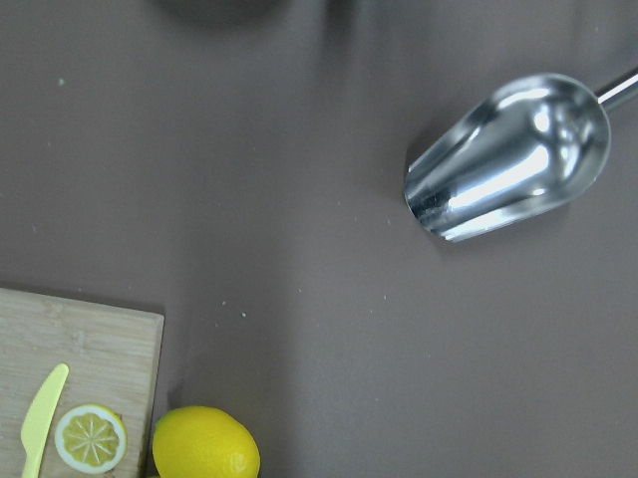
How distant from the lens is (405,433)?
37.8cm

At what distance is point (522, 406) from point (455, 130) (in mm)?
227

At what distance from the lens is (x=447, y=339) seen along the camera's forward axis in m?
0.37

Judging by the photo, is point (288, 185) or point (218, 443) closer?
point (218, 443)

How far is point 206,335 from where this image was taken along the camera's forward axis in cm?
38.1

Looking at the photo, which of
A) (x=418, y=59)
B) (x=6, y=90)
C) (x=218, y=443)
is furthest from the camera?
(x=6, y=90)

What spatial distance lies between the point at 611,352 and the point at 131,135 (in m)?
0.42

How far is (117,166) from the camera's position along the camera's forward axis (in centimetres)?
37.6

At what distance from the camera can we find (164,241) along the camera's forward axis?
378mm

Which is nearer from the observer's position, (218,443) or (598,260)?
(218,443)

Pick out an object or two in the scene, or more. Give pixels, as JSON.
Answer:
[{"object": "metal scoop", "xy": [508, 159]}]

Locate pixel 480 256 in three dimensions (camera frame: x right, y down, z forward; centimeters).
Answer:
(12.7, 1.5, 36.3)

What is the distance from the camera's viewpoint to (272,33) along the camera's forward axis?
36.0 centimetres

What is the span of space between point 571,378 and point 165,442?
1.036 feet

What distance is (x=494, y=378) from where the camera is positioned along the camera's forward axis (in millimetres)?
370

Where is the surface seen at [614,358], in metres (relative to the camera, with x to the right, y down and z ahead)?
(0.232, 0.096, 0.363)

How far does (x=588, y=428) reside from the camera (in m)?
0.37

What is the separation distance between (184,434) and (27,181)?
24.3 centimetres
